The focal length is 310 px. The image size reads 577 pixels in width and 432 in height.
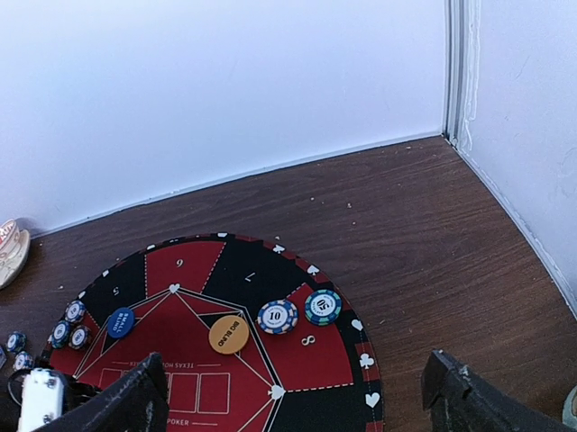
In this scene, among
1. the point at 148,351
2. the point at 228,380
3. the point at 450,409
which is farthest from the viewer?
the point at 148,351

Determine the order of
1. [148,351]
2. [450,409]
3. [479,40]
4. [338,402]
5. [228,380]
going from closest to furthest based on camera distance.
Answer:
[450,409]
[338,402]
[228,380]
[148,351]
[479,40]

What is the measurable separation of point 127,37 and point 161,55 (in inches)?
2.60

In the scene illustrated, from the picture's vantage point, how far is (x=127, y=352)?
325 mm

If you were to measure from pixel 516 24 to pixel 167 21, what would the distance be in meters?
0.494

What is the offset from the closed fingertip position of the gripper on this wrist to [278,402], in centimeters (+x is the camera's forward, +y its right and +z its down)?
(16.7, -1.6, 13.0)

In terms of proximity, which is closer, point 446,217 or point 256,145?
point 446,217

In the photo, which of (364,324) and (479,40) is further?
(479,40)

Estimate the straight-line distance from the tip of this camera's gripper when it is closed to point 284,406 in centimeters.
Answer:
21.1

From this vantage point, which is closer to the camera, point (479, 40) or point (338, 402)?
point (338, 402)

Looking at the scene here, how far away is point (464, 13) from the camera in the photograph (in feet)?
1.189

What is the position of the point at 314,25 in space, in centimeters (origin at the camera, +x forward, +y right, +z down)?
(40.1, 3.2, -28.3)

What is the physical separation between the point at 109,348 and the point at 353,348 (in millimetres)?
313

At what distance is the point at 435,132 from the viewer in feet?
1.772

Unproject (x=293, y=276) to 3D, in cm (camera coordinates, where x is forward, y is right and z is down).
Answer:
(36.6, 0.1, 7.6)

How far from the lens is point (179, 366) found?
30.3cm

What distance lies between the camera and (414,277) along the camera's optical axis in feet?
1.087

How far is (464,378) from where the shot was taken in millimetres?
68

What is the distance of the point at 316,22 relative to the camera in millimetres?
397

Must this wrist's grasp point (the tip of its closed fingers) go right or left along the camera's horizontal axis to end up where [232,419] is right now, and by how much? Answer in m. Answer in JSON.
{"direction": "left", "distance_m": 0.062}

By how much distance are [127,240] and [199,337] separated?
259mm

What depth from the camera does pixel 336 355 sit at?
0.936 feet

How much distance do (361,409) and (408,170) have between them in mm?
360

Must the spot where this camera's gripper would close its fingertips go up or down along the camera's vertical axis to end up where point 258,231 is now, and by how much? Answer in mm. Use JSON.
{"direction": "up", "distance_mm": 29}

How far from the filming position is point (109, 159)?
20.07 inches

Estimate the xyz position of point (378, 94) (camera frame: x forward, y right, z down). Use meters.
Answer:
(0.487, 0.147, -0.207)

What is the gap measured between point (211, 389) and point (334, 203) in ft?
0.982
